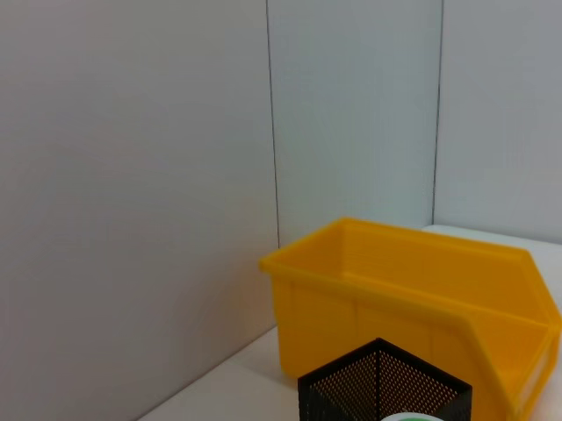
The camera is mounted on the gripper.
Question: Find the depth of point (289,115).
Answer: approximately 559 millimeters

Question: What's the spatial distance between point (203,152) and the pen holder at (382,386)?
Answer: approximately 244 millimeters

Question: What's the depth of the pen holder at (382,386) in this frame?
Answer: approximately 361 millimeters

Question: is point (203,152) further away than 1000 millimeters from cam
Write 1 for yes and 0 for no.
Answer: 0

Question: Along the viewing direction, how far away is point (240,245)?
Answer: approximately 529 millimeters

